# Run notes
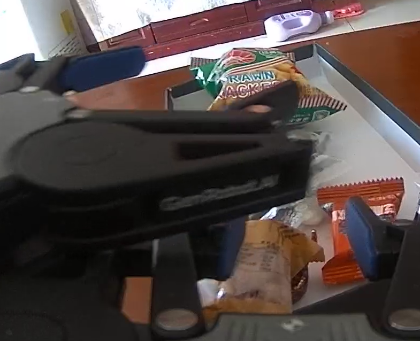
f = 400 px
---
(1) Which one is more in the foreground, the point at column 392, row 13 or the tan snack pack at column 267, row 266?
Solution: the tan snack pack at column 267, row 266
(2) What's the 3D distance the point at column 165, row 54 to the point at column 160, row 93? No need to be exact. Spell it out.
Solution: one hundred sixty-four centimetres
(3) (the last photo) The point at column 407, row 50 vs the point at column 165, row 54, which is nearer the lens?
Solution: the point at column 407, row 50
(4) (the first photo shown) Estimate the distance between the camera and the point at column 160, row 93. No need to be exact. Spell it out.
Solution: fifty-two centimetres
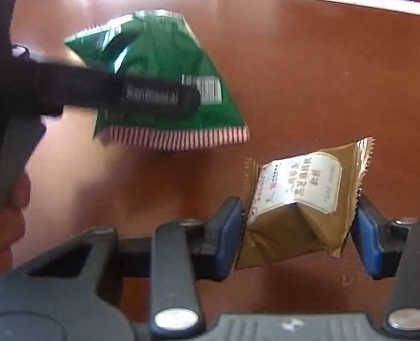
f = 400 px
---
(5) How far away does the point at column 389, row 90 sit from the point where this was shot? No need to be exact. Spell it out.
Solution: thirty-one centimetres
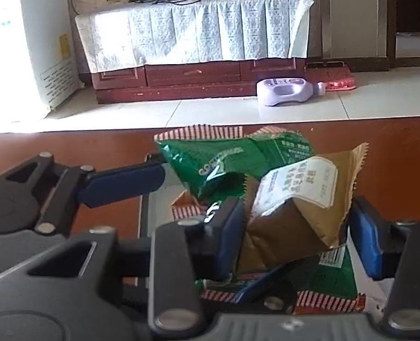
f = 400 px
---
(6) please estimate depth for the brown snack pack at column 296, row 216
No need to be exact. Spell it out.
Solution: twelve centimetres
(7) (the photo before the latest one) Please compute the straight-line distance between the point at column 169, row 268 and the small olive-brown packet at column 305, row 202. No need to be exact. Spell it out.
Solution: six centimetres
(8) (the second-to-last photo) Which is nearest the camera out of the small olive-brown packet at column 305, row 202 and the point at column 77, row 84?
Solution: the small olive-brown packet at column 305, row 202
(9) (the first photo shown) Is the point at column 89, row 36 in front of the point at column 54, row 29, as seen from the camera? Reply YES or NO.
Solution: NO
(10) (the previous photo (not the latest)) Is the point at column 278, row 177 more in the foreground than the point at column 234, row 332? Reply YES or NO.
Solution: NO
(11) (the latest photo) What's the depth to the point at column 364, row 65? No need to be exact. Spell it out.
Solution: two hundred fifteen centimetres
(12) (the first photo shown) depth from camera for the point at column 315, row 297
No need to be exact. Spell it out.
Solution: twenty-one centimetres
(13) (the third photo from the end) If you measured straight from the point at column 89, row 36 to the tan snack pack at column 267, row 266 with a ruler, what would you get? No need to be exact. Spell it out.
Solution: two hundred fifty-five centimetres
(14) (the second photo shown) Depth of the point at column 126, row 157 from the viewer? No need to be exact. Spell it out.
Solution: twenty-nine centimetres
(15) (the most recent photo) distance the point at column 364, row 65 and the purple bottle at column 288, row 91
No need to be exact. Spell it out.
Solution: sixty-eight centimetres
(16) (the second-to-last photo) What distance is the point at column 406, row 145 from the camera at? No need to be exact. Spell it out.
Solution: twenty-six centimetres
